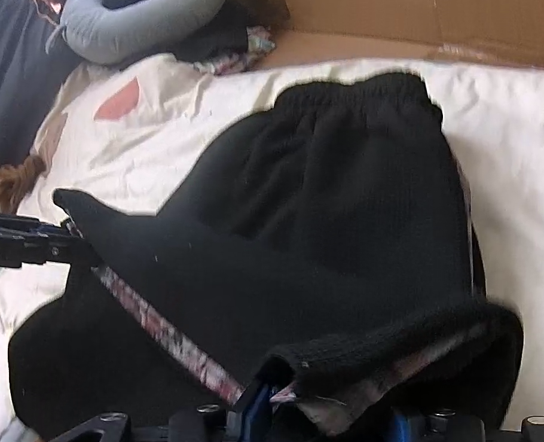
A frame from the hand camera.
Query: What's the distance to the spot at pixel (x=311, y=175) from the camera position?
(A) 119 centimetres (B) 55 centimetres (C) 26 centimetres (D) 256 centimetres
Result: C
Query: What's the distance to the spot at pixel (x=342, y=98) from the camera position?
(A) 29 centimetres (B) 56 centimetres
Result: A
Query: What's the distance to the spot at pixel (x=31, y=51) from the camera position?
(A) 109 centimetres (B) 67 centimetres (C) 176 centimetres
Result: B
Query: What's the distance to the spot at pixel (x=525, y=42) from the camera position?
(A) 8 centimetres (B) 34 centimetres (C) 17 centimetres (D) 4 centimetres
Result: B
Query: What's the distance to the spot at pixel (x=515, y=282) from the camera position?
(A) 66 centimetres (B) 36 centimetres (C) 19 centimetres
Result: C
